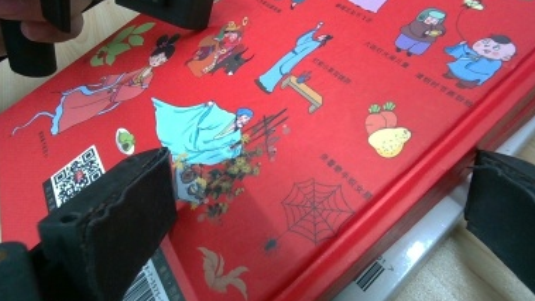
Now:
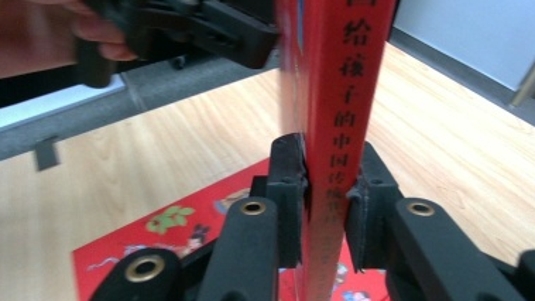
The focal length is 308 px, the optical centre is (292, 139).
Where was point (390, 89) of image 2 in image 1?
out of view
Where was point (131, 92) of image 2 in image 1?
hidden
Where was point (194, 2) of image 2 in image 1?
moved
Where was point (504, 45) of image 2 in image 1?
out of view
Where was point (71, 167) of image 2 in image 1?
hidden
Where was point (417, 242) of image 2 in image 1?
on the gripper
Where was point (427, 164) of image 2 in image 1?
out of view
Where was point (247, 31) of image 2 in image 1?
moved
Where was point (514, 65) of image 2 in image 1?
out of view
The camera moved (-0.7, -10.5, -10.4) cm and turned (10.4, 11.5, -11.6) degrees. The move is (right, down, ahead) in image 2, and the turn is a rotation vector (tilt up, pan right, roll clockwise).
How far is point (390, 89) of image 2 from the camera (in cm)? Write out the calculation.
Same point in image 1: out of view, so can't triangulate
Estimated depth: about 44.4 cm
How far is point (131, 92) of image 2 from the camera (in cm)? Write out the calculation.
Same point in image 1: hidden, so can't triangulate
Estimated depth: about 144.7 cm
